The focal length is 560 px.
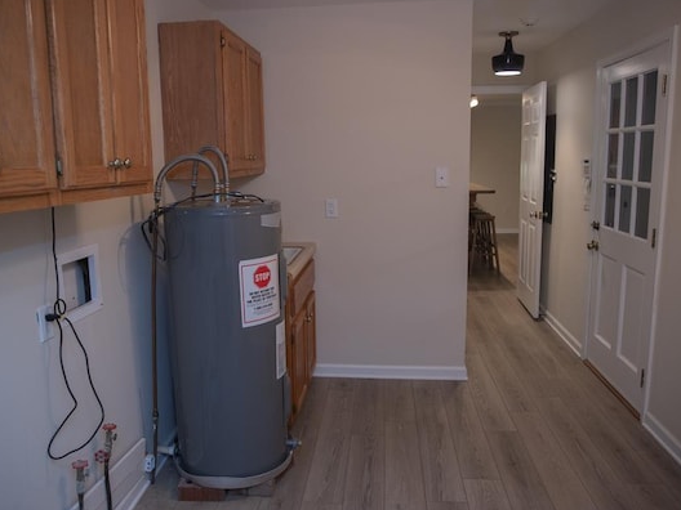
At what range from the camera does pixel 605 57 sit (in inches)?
145

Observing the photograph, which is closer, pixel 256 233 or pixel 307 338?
pixel 256 233

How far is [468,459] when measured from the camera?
276cm

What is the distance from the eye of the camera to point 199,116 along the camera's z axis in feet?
8.50

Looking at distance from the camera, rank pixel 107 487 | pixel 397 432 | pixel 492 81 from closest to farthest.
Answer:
pixel 107 487 → pixel 397 432 → pixel 492 81

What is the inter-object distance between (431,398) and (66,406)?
219 centimetres

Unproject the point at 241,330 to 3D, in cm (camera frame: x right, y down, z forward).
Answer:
(-40, 31, 228)

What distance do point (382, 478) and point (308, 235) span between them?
63.6 inches

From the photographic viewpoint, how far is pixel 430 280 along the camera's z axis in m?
3.67

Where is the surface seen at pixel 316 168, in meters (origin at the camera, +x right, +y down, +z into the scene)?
(-0.15, -0.56, 3.57)

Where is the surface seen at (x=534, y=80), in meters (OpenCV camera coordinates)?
(1.84, -1.66, 5.40)

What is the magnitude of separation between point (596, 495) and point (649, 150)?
183 centimetres

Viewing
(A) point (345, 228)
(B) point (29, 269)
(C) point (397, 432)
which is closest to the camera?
(B) point (29, 269)

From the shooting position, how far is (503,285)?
6319mm

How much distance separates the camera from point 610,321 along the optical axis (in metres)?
3.63

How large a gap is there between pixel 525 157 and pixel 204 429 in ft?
13.6

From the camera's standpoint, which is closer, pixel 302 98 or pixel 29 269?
pixel 29 269

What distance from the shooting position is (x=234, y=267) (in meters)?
2.21

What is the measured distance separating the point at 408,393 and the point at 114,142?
2533mm

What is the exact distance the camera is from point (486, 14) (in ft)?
12.5

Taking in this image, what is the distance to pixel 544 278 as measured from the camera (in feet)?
16.7

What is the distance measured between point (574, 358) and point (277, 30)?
10.0 ft
